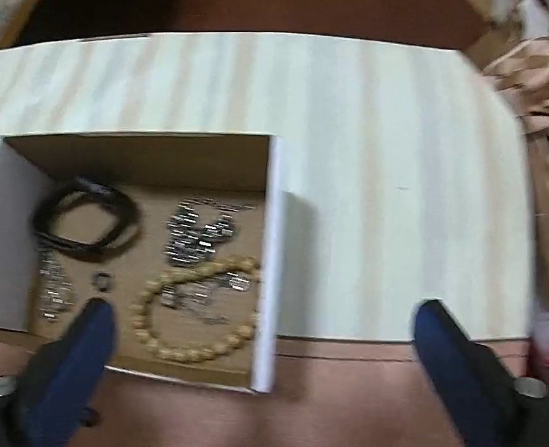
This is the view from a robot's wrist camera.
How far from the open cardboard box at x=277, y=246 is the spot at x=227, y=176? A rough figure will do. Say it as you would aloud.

seventy-eight millimetres

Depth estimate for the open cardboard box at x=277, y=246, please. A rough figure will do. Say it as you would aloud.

one hundred seventy-two millimetres

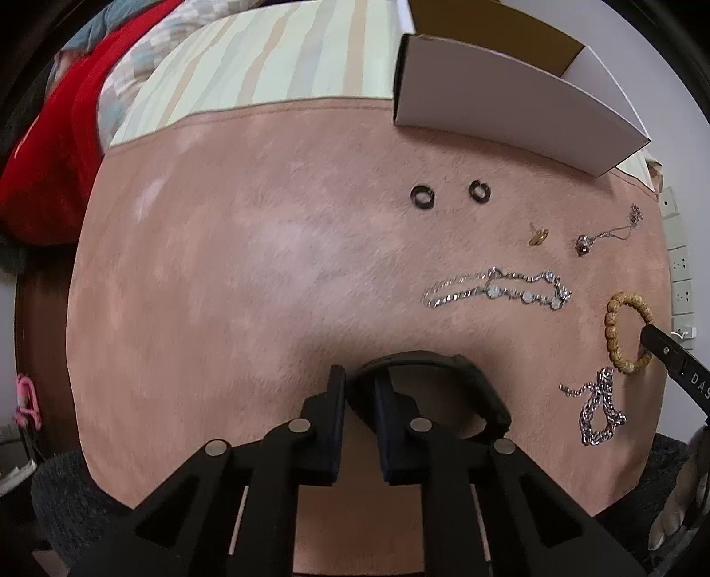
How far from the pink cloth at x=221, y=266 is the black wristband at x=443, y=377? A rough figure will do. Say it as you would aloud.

one hundred twenty-six millimetres

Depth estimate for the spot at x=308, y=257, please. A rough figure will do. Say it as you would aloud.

one hundred thirty millimetres

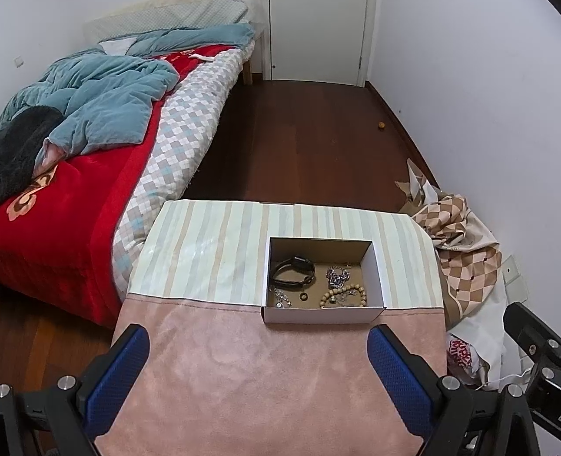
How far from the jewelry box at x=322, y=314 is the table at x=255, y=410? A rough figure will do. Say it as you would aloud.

one hundred seventy-one millimetres

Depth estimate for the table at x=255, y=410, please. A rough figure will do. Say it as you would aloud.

three hundred thirteen millimetres

